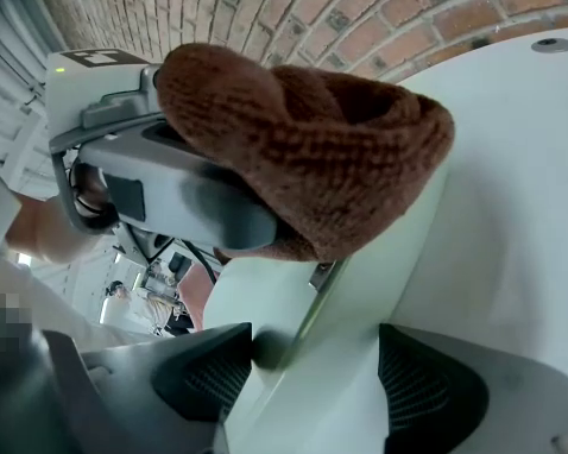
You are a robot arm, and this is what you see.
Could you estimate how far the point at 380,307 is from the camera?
61 mm
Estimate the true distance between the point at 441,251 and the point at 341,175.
91 mm
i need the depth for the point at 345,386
79 mm
